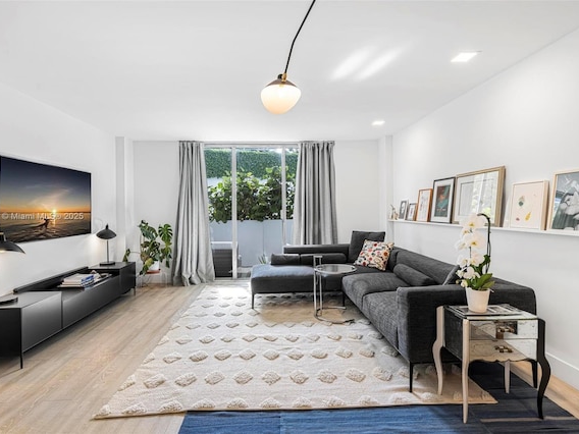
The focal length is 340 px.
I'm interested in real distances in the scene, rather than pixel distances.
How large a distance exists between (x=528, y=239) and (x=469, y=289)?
40.9 inches

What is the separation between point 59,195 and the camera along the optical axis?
3983 millimetres

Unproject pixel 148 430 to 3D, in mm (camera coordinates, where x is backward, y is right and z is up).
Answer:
(-2013, -851, -1285)

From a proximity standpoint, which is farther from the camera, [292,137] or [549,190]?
[292,137]

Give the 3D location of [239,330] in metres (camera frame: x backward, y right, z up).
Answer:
(-3.66, -0.55, -1.23)

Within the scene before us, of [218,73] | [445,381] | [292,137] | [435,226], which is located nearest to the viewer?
[445,381]

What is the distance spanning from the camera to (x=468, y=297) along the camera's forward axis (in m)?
2.25

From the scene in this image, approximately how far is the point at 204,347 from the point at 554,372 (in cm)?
288

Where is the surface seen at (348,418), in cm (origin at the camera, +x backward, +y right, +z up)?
(-215, 37, -127)

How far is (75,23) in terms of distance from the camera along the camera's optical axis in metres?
2.18

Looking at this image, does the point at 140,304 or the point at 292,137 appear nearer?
the point at 140,304

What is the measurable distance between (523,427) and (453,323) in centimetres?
66

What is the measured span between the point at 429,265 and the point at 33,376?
3.80 metres

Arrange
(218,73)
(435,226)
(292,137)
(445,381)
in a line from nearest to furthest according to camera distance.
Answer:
(445,381)
(218,73)
(435,226)
(292,137)

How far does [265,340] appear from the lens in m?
3.39

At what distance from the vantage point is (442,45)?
2634mm

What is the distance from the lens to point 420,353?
8.10 feet

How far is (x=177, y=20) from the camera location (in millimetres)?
2195

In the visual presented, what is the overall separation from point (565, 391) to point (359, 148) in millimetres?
4687

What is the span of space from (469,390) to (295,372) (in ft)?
4.15

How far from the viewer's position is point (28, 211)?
3.46m

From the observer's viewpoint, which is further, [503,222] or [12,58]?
[503,222]

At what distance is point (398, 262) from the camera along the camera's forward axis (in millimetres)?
4562
